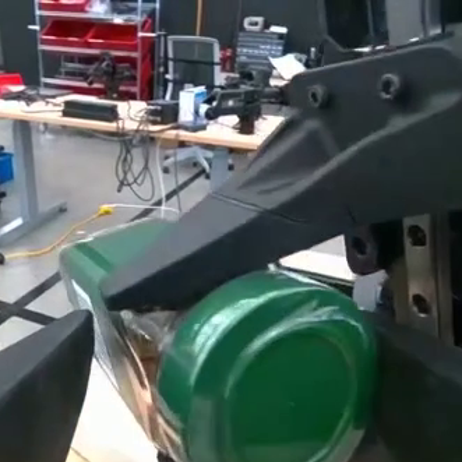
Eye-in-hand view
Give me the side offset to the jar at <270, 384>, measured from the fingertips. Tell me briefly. 0.2 inches right, roughly.
